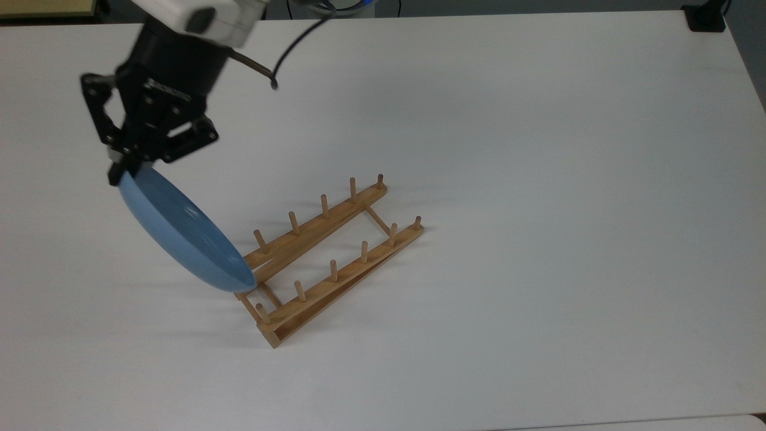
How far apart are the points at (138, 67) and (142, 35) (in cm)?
2.8
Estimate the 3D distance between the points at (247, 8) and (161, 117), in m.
0.13
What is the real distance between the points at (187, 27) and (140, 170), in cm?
18.0
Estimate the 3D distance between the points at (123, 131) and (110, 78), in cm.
6.0
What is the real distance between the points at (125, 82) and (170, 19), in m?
0.11
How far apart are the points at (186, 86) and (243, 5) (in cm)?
8.6
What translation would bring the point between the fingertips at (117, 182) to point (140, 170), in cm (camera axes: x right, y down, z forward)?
2.5, -1.2, -0.5
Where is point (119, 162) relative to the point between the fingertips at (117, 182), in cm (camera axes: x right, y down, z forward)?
1.2, -1.8, -1.9
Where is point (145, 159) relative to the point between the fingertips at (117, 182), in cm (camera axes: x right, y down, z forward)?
3.5, -2.2, -1.5
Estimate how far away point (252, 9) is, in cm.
44.9
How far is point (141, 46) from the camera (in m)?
0.45
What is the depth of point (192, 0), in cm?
39.1
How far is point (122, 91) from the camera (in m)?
0.47
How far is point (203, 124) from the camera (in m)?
0.53
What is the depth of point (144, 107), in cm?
47.6
